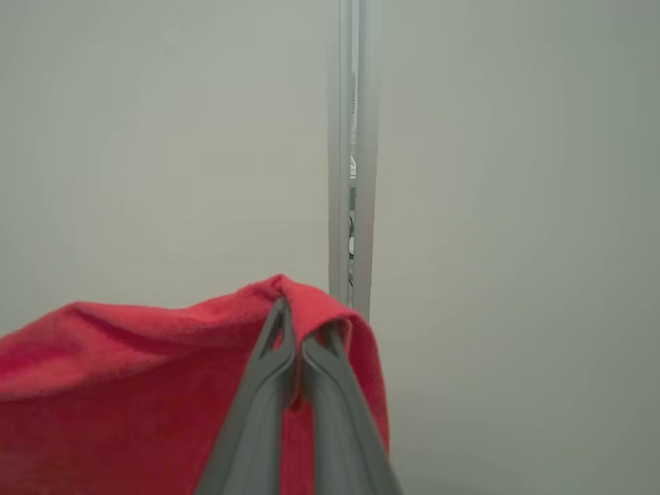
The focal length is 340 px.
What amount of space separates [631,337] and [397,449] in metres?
0.433

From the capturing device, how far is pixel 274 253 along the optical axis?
0.606 m

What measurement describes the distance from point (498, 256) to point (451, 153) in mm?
171

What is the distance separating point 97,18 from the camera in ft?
1.807

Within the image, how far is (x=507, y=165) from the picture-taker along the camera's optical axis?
0.513 m

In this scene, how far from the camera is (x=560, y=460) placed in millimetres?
585

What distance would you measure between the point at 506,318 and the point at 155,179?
65.1 centimetres

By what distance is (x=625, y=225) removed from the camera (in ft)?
1.627

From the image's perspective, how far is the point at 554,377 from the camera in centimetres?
55.9

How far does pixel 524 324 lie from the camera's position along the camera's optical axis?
55.3 centimetres

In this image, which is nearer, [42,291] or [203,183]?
[203,183]

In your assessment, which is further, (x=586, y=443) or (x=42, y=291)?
(x=42, y=291)

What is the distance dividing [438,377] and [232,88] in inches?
23.65

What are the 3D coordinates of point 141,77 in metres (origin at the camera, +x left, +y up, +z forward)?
(0.322, 0.292, 0.566)

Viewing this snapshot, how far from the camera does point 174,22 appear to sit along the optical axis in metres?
0.536

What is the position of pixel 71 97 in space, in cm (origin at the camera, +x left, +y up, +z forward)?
(47.9, 28.0, 59.4)

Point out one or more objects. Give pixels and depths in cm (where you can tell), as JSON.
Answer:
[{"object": "soft red cloth garment", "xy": [95, 385]}, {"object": "vertical metal strip", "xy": [368, 137], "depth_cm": 54.4}]
